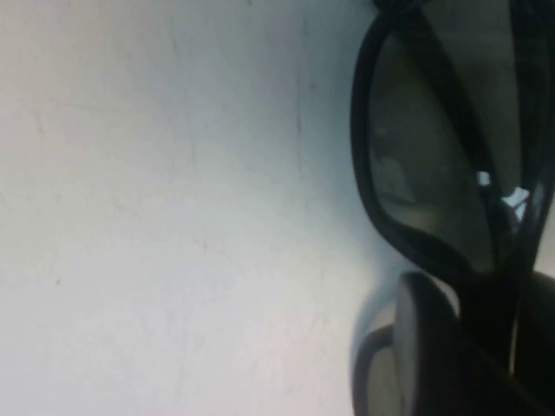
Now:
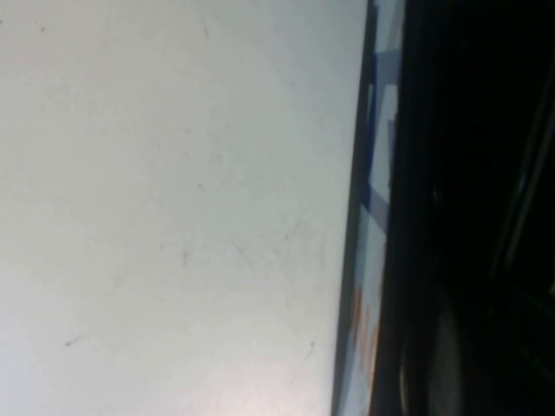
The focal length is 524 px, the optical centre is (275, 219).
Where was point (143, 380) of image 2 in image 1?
out of view
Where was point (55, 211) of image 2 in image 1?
out of view
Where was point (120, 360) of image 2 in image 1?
out of view
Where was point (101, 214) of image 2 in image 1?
out of view
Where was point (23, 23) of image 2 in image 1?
out of view
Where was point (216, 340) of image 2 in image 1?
out of view
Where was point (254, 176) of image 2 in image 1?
out of view
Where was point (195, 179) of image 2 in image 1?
out of view
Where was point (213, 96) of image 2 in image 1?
out of view
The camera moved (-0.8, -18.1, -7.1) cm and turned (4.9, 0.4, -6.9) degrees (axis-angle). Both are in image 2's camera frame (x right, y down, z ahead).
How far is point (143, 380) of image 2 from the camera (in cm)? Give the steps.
In image 1: out of view, so can't triangulate
Depth by eye ~ 16.0 cm
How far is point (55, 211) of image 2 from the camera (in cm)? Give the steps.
In image 1: out of view, so can't triangulate
Depth by eye ~ 14.7 cm
